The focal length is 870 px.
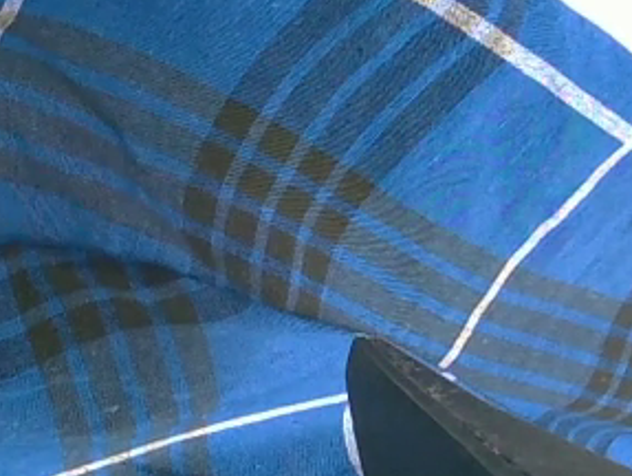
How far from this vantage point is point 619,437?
26.3 centimetres

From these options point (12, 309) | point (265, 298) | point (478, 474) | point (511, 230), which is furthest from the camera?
point (511, 230)

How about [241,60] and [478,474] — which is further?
[241,60]

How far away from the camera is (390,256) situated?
0.626 feet

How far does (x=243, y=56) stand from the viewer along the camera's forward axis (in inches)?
6.07

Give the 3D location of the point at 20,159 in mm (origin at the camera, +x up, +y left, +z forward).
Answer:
(14, 52, 146)

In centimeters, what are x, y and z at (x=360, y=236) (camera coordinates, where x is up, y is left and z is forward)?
(0.0, -0.9, 18.5)

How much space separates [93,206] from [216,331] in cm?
3.4

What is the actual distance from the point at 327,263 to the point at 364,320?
1.8 cm

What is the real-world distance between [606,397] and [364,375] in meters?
0.118

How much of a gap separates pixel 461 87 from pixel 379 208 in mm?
30

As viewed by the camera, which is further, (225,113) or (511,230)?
(511,230)

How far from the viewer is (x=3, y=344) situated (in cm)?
14.8

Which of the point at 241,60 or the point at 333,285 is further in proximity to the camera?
the point at 333,285

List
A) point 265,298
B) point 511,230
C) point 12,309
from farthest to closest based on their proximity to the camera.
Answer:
point 511,230 > point 265,298 > point 12,309

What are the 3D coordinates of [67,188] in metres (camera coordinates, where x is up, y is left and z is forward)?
(0.009, 0.045, 0.151)

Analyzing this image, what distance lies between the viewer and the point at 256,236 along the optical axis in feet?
0.568

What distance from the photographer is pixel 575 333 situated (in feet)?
0.750

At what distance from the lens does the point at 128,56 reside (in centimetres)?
14.7

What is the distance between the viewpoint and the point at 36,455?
0.163m

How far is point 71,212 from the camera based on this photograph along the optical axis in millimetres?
153

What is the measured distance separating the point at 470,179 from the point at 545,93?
2.2 centimetres

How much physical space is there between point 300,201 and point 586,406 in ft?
0.360
